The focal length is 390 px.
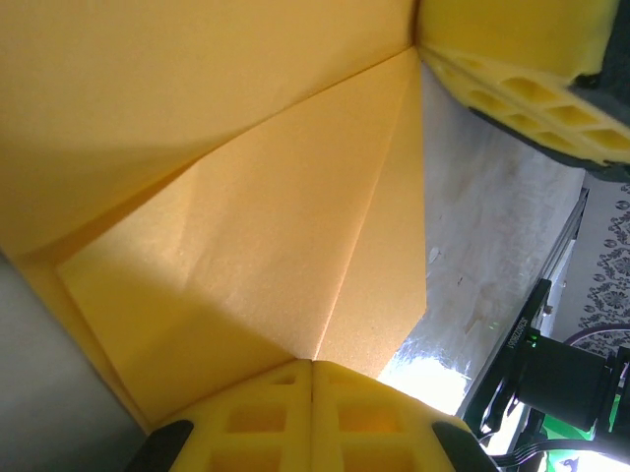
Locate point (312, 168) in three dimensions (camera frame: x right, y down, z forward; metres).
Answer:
(0.001, -0.014, 0.079)

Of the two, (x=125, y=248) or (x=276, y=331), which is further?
(x=276, y=331)

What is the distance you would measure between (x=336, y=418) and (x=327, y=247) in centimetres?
3.8

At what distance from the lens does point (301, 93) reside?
0.072 meters

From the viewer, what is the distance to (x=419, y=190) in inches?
4.72

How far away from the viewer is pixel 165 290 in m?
0.060

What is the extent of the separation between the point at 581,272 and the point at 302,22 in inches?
25.99

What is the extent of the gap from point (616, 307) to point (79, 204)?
2.342ft

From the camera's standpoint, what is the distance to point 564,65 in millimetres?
72

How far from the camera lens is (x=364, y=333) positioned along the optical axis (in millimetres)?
117

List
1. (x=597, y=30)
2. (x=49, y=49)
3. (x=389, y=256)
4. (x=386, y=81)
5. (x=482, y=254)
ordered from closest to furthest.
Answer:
(x=49, y=49), (x=597, y=30), (x=386, y=81), (x=389, y=256), (x=482, y=254)

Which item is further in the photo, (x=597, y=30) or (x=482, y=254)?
(x=482, y=254)

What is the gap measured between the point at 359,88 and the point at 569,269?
2.099 ft

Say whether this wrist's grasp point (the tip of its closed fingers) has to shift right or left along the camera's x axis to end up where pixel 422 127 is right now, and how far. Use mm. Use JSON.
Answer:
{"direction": "right", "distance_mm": 32}

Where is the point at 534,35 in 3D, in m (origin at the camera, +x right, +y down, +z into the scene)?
(0.044, -0.040, 0.074)

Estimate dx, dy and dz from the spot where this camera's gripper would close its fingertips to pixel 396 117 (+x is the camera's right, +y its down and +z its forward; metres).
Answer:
(0.021, -0.065, 0.005)

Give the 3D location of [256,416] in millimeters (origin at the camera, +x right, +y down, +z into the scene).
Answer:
(-10, 33, 72)

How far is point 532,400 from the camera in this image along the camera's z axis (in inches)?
12.58

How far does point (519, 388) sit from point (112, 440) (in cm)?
34.9

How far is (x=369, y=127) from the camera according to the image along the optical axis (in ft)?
0.298

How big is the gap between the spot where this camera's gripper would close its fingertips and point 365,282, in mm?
31

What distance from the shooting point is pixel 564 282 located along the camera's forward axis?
576 millimetres

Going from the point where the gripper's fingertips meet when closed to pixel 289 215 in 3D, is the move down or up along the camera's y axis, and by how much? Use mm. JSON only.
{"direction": "up", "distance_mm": 39}

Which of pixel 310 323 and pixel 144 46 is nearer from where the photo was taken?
pixel 144 46

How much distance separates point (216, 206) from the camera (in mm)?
64

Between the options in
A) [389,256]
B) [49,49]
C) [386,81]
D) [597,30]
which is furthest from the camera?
[389,256]

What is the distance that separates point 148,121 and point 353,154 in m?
0.049
